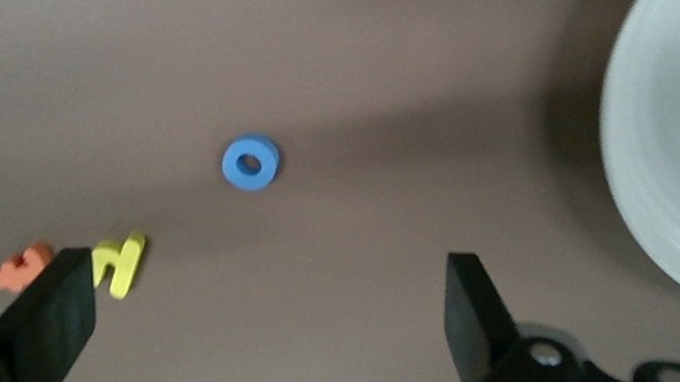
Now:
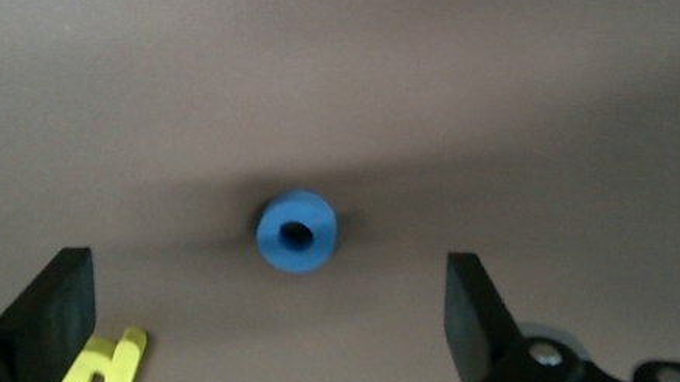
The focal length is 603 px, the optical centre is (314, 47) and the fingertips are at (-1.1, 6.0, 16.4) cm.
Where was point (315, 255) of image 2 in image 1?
[263, 178]
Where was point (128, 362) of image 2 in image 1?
[131, 257]
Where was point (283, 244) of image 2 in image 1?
[239, 169]
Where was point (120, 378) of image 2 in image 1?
[126, 268]
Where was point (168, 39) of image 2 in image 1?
[161, 27]
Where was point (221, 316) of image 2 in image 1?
[197, 222]
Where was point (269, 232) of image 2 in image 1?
[230, 161]
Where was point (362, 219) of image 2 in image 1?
[298, 153]
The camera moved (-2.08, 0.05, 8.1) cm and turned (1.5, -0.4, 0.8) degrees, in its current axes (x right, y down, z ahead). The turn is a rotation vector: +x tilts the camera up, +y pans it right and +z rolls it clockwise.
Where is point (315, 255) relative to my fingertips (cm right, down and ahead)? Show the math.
Same point in image 1: (263, 178)
Lens distortion: small
With the camera's turn undone = (263, 178) rotated by (-1.5, 0.4, -0.8) degrees = (269, 195)
Parallax in y = 195 − 255 = -60 px
Pixels from centre = 195 − 47 = 148 px
Depth = (focal length × move down − pixels from centre × move ahead) ÷ parallax = (603 × 0.05 − 148 × 8.1) ÷ (-60) = (30.15 − 1198.8) ÷ (-60) = -1168.65 ÷ (-60) = 19.5 cm
Right of the camera = (x − centre x) × depth ÷ focal length = (315 − 314) × 19.5 ÷ 603 = 0.0 cm
Down from the camera = (y − centre y) × depth ÷ focal length = (255 − 47) × 19.5 ÷ 603 = 6.7 cm
From the fingertips = (right, down, depth) − fingertips = (0.0, 6.7, 19.5) − (-1.1, 6.0, 16.4) = (1.1, 0.7, 3.1) cm
Between the fingers? no
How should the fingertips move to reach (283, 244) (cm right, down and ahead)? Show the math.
Same point in image 1: (239, 169)
Lens distortion: small
With the camera's turn undone = (239, 169) rotated by (-1.5, 0.4, -0.8) degrees = (245, 186)
Parallax in y = 186 − 244 = -58 px
Pixels from centre = 186 − 47 = 139 px
Depth = (focal length × move down − pixels from centre × move ahead) ÷ parallax = (603 × 0.05 − 139 × 8.1) ÷ (-58) = (30.15 − 1125.9) ÷ (-58) = -1095.75 ÷ (-58) = 18.9 cm
Right of the camera = (x − centre x) × depth ÷ focal length = (283 − 314) × 18.9 ÷ 603 = -1.0 cm
Down from the camera = (y − centre y) × depth ÷ focal length = (244 − 47) × 18.9 ÷ 603 = 6.2 cm
From the fingertips = (right, down, depth) − fingertips = (-1.0, 6.2, 18.9) − (-1.1, 6.0, 16.4) = (0.1, 0.2, 2.5) cm
Between the fingers? no
